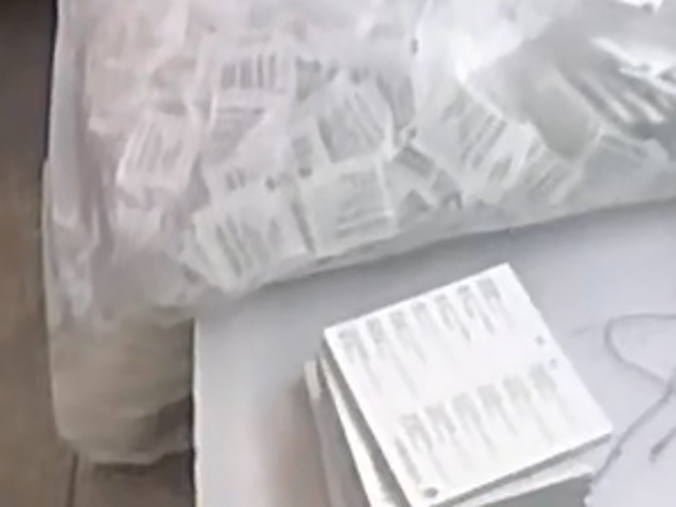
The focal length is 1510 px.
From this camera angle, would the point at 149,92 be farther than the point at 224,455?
Yes

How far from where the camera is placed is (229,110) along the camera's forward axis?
0.724m

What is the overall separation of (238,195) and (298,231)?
0.110 ft

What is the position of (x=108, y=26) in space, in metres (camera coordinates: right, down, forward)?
(-0.121, -0.120, 0.803)

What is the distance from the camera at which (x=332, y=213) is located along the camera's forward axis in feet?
2.317

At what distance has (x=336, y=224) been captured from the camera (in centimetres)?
70.8

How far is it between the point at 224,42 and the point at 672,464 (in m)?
0.295

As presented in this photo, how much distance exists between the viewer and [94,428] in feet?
5.291

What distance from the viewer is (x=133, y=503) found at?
5.199 ft

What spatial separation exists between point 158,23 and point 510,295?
24.6 cm

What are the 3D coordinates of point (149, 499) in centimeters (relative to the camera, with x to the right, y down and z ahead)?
(-19.2, 25.1, 158.8)

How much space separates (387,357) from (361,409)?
0.091 feet

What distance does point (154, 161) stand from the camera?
2.407 ft

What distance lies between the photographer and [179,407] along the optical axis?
1.571 metres

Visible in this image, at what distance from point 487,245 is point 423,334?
97mm

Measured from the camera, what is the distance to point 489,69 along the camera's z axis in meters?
0.720

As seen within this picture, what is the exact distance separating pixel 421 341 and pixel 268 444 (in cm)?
8.6

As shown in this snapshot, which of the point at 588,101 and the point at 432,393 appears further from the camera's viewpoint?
the point at 588,101

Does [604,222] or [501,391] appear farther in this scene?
[604,222]

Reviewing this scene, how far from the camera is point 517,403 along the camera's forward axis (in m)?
0.635

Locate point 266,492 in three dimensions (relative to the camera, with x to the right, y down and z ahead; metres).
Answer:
(-0.031, 0.104, 0.670)
